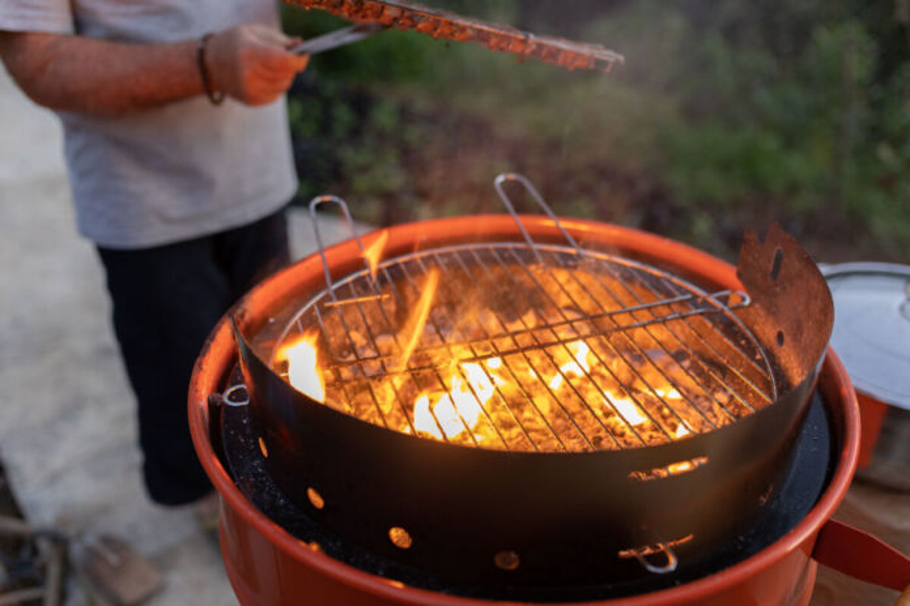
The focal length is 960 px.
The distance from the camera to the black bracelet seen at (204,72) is 119.3 centimeters.
